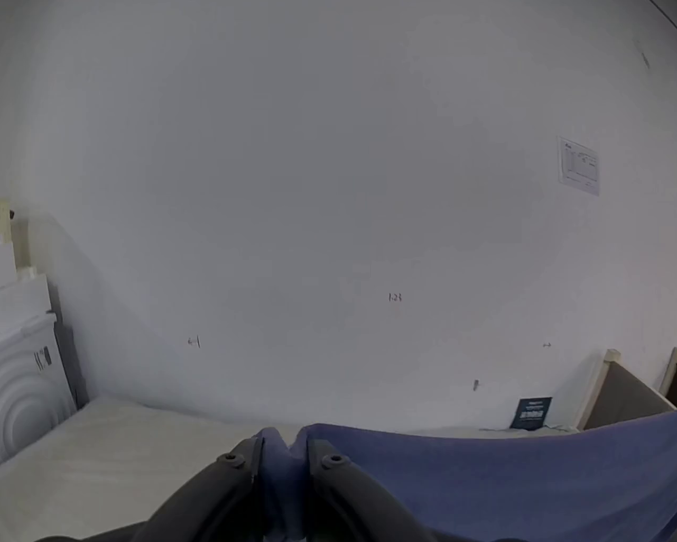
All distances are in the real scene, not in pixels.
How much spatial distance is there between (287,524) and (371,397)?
36.33 inches

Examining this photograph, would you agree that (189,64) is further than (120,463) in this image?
Yes

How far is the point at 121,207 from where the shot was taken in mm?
828

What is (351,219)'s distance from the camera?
2.777 ft

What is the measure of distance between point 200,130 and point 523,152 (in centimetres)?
99.8

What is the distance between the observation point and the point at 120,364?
0.92 metres

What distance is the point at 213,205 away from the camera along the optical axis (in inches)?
32.89

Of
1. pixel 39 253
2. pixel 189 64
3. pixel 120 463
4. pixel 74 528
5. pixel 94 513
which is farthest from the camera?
pixel 39 253

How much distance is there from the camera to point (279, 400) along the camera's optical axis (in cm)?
92.9

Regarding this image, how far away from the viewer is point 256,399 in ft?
3.05

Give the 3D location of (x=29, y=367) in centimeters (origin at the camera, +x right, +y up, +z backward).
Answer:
(-106.1, -29.9, -60.8)

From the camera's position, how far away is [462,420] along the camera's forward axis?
948mm

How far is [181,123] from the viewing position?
78.8 cm

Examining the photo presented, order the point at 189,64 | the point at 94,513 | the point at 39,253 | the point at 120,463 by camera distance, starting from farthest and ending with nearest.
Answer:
the point at 39,253
the point at 189,64
the point at 120,463
the point at 94,513

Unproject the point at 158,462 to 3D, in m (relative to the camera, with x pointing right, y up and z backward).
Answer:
(-0.492, -0.533, -0.612)

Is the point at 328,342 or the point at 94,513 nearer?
the point at 94,513

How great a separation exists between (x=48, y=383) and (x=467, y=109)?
172.0 cm

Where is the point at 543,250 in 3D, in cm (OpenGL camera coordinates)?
(68.2, 8.9, -86.0)

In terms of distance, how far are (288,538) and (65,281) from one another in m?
1.33

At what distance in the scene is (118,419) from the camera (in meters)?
0.73

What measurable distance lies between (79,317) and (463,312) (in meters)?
1.44

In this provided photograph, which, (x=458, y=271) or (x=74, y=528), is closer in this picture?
(x=74, y=528)

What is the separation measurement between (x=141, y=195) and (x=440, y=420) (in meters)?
1.28
